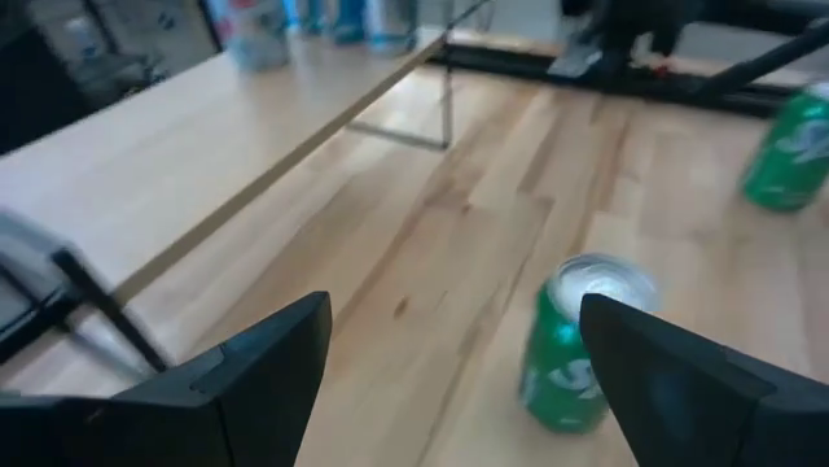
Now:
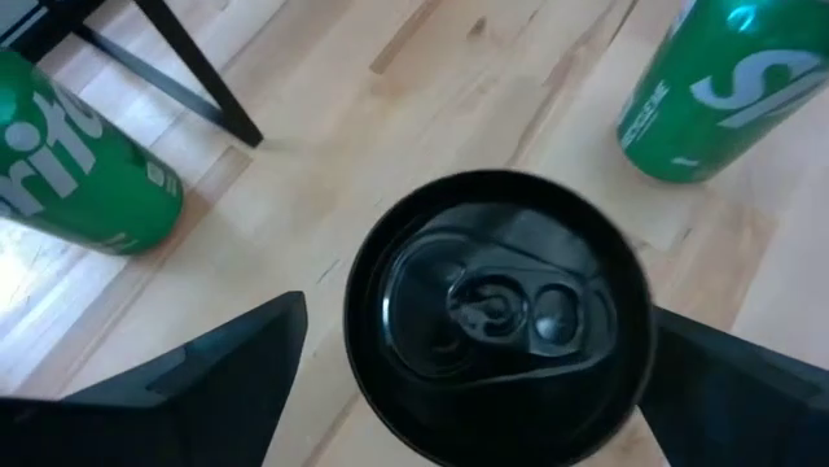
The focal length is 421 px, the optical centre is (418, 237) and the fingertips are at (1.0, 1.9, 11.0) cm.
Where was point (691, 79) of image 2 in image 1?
[547, 369]
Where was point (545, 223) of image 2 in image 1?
out of view
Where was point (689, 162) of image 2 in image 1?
[573, 421]
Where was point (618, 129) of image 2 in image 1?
[518, 388]
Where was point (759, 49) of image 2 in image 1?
[577, 357]
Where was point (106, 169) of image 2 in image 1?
out of view
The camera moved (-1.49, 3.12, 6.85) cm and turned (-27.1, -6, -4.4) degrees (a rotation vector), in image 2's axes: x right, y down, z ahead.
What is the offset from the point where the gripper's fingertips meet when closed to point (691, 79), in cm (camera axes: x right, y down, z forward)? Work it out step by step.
Match in image 1: (547, 369)
Lens distortion: small
With the camera's turn undone = (547, 369) rotated by (27.1, 6, 4.4) degrees = (589, 177)
Parallax in x = 589 - 691 = -102 px
Pixels from centre = 589 - 418 = 171 px
Depth = (focal length · move right - pixels from centre · move ahead) / parallax = (421 · (-1.49) - 171 · 6.85) / (-102) = (-627.29 - 1171.35) / (-102) = -1798.64 / (-102) = 17.6 cm
Right of the camera ≈ 11.6 cm
Down from the camera ≈ -6.7 cm
Offset = (right, down, depth) - fingertips = (11.6, -6.7, 17.6) - (1.0, 1.9, 11.0) = (10.6, -8.6, 6.6) cm
Between the fingers? no
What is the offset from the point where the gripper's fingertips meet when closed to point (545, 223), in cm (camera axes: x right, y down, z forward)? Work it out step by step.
Match in image 1: out of view, so can't triangulate
Depth ≈ 9.2 cm
Right of the camera = (x - centre x) · depth / focal length = (545 - 418) · 9.2 / 421 = 2.8 cm
Down from the camera = (y - centre y) · depth / focal length = (223 - 237) · 9.2 / 421 = -0.3 cm
Offset = (right, down, depth) - fingertips = (2.8, -0.3, 9.2) - (1.0, 1.9, 11.0) = (1.8, -2.2, -1.8) cm
Between the fingers? no
